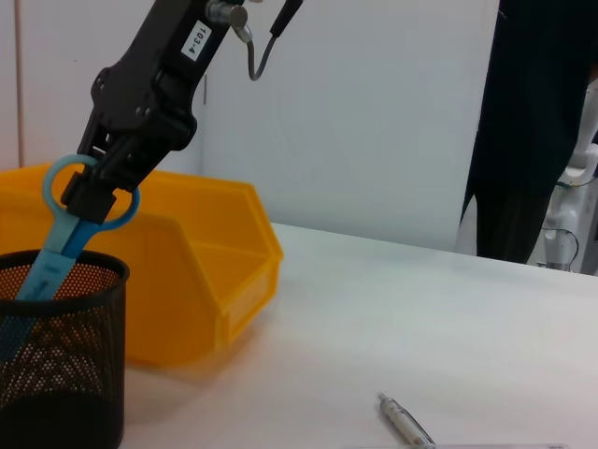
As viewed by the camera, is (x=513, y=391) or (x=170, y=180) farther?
(x=170, y=180)

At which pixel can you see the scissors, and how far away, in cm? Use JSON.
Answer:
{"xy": [64, 246], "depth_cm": 32.1}

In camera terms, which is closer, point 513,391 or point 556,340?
point 513,391

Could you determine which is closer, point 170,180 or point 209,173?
point 170,180

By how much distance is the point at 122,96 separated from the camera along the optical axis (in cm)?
31.3

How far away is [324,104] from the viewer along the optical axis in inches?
32.43

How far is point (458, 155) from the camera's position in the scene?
787 millimetres

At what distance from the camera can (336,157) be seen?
2.748 feet

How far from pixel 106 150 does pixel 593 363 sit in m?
0.43

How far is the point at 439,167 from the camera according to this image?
2.618 ft

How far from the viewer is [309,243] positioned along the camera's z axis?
2.489ft

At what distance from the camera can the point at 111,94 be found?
318 mm

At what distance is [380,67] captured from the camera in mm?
788

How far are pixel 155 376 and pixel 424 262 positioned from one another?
0.41m

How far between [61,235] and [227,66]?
590 mm

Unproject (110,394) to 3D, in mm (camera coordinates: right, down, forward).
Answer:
(-100, 93, 318)

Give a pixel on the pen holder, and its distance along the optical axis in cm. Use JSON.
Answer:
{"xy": [65, 374], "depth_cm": 29.2}

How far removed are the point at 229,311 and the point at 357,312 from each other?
18.6cm

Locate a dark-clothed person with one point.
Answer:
[541, 122]

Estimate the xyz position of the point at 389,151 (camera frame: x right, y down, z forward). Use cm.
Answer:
(13.8, -10.8, 81.2)
